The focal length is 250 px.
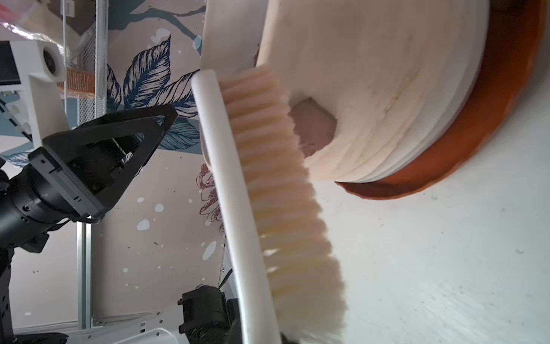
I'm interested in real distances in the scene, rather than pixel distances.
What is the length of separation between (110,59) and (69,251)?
1.483 feet

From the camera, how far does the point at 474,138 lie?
0.572 ft

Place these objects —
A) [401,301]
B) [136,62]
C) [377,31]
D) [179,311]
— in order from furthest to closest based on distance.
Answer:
[136,62] → [179,311] → [401,301] → [377,31]

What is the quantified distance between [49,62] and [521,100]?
36.4cm

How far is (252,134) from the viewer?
3.36 inches

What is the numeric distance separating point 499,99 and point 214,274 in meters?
0.789

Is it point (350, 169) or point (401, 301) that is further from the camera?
point (401, 301)

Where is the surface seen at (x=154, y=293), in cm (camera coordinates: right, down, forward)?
(-36.6, 34.4, 72.3)

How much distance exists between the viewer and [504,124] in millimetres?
181

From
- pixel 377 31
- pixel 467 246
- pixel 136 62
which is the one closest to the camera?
pixel 377 31

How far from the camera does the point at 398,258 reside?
241 mm

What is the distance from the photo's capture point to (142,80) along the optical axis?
59.1 centimetres

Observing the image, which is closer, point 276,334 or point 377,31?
point 276,334

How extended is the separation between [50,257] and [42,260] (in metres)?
0.016

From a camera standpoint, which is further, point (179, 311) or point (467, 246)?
point (179, 311)

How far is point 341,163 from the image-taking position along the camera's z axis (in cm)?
16.6

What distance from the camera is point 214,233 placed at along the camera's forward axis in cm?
75.7

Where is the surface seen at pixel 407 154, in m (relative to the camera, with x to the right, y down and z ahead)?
(0.090, -0.010, 0.178)

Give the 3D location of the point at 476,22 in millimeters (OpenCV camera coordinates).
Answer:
(107, -74, 147)

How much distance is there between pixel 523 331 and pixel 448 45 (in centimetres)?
16.8

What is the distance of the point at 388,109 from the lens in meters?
0.146

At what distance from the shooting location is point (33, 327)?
1.976 ft

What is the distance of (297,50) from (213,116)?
5.7cm
